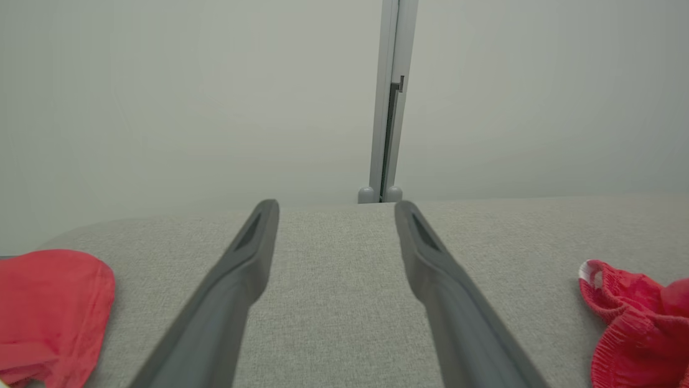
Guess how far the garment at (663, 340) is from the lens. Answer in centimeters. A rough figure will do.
19 centimetres.

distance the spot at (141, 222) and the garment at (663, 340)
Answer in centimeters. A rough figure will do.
54 centimetres.

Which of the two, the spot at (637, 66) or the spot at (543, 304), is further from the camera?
The spot at (637, 66).

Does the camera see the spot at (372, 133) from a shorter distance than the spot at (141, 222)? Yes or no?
No.

